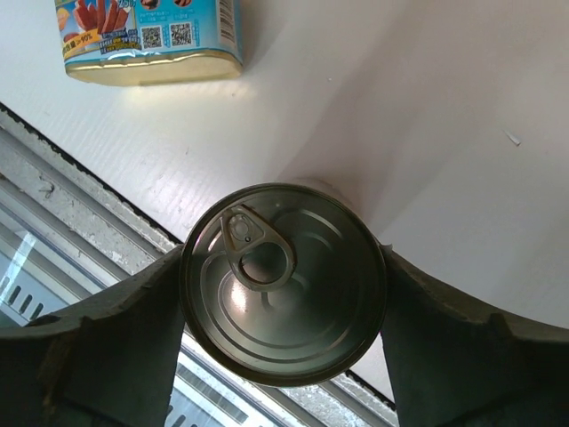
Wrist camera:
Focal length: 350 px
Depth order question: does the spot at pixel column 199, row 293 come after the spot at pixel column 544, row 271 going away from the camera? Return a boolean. False
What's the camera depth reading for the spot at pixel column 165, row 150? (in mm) 233 mm.
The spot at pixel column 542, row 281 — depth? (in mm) 212 mm.
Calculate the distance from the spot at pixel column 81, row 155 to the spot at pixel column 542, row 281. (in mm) 315 mm.
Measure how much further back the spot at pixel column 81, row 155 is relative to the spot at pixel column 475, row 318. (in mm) 166 mm.
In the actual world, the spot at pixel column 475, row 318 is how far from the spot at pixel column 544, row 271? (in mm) 181 mm.
